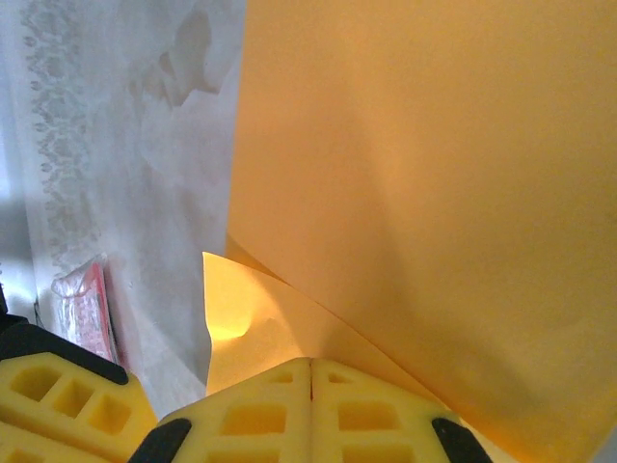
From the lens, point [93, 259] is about 25.1 cm away.
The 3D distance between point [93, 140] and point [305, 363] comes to 20.9 cm.
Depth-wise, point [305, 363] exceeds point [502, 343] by 2.4 cm.
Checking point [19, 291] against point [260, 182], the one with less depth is point [260, 182].
